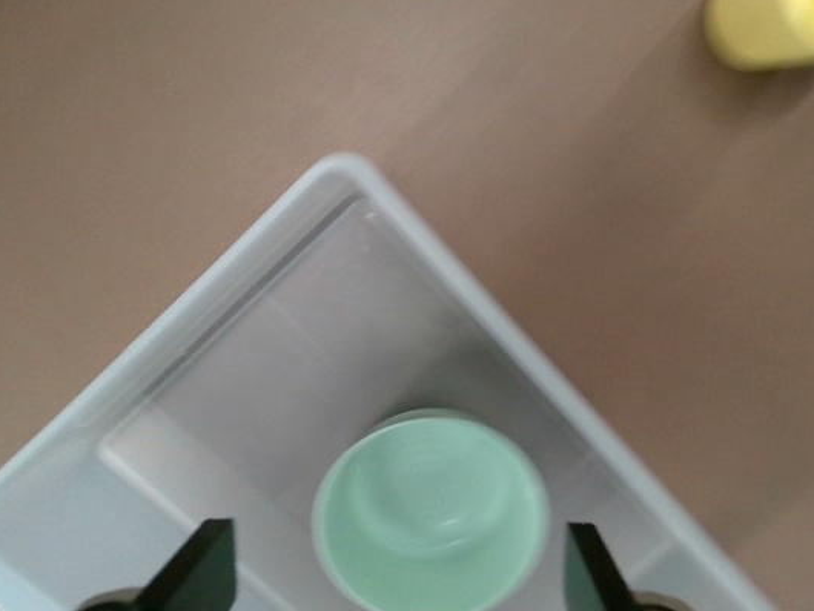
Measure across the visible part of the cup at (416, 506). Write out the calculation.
Real size ≈ 12.2 cm
Edges: (355, 445), (507, 597)
Size in the image = √((507 − 355)² + (597 − 445)²) = 215 px
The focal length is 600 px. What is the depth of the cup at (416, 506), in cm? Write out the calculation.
Distance from the camera = focal length × real size / size in the image = 600 × 12.2 / 215 = 34.0 cm
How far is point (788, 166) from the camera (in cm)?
33.4
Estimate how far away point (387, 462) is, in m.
0.356
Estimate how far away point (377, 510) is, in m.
0.361
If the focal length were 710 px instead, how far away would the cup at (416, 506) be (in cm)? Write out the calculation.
Distance from the camera = focal length × real size / size in the image = 710 × 12.2 / 215 = 40.3 cm
